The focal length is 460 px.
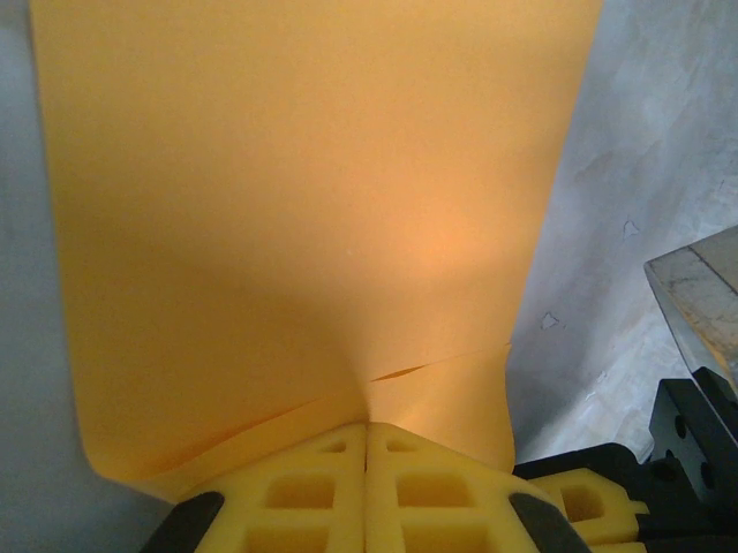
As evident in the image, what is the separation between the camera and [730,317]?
0.08m

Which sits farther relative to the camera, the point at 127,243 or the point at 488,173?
the point at 488,173

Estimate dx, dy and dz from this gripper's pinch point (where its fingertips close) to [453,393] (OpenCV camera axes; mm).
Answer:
(22, -7, 17)

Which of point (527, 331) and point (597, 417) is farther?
point (597, 417)

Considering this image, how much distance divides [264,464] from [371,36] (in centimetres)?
6.7

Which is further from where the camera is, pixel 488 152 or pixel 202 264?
pixel 488 152

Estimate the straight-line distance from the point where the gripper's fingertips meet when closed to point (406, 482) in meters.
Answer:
0.02

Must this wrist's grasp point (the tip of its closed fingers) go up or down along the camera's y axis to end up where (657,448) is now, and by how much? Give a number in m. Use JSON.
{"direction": "down", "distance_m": 0.020}

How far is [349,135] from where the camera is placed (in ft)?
0.22

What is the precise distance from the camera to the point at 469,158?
0.282 feet

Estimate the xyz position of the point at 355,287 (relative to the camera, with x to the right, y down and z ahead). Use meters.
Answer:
(-0.001, 0.001, 0.078)

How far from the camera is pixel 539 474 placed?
134 millimetres

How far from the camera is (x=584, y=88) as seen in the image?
0.11 metres

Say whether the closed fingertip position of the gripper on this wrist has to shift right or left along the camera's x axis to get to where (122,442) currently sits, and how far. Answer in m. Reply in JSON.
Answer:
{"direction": "left", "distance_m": 0.032}

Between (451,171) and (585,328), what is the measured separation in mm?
108

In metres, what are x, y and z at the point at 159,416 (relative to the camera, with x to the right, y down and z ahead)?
(-0.027, 0.019, 0.061)

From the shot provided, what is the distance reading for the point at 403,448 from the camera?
8.0cm

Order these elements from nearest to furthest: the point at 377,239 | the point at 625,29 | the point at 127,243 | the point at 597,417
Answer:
the point at 127,243
the point at 377,239
the point at 625,29
the point at 597,417

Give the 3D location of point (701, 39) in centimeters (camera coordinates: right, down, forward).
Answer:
(10.9, -7.7, 14.4)

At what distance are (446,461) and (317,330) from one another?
30 mm

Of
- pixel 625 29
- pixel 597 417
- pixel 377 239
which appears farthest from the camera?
pixel 597 417

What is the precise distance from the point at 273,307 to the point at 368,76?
0.119ft

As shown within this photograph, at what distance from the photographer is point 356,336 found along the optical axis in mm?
82

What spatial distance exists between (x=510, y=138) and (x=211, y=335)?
0.228ft

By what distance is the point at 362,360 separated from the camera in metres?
0.09

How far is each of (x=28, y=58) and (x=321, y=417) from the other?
0.07 metres

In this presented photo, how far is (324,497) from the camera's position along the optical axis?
0.07 metres
